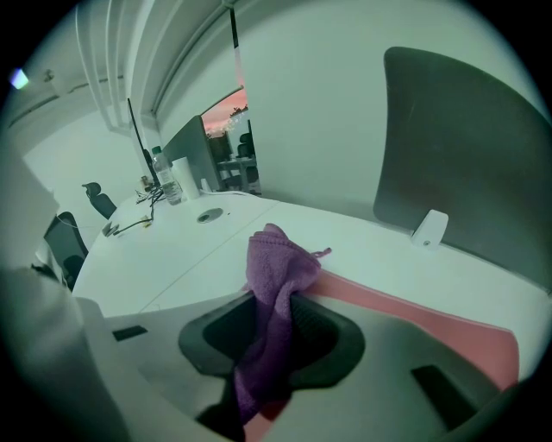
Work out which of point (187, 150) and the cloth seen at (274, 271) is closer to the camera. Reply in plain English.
the cloth seen at (274, 271)

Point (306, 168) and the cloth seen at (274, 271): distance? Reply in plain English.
My estimate is 457 mm.

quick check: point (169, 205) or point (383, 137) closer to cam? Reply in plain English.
That's point (383, 137).

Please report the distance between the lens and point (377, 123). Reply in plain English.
Maybe 253 mm.

